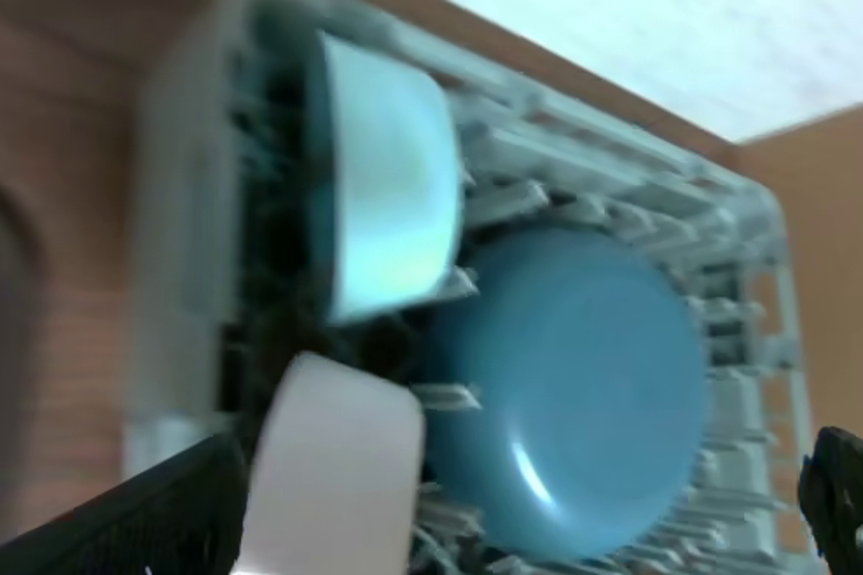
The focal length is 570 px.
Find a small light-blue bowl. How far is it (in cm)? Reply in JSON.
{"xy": [383, 179], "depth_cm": 19.4}
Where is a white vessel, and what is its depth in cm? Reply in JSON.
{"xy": [331, 476], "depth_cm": 17.9}
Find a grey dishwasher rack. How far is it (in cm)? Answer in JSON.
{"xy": [748, 224], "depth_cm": 53.2}
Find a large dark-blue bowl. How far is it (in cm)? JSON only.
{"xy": [565, 401], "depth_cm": 28.6}
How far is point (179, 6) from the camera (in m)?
0.282
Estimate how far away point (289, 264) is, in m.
0.287
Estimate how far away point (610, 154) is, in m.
0.396
